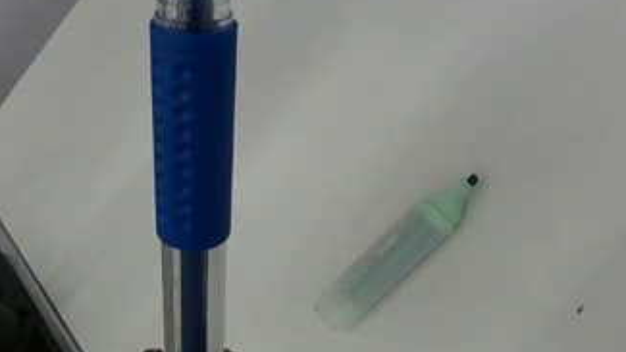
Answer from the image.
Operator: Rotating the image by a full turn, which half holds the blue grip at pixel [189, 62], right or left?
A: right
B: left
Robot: B
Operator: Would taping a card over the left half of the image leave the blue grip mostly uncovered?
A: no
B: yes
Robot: A
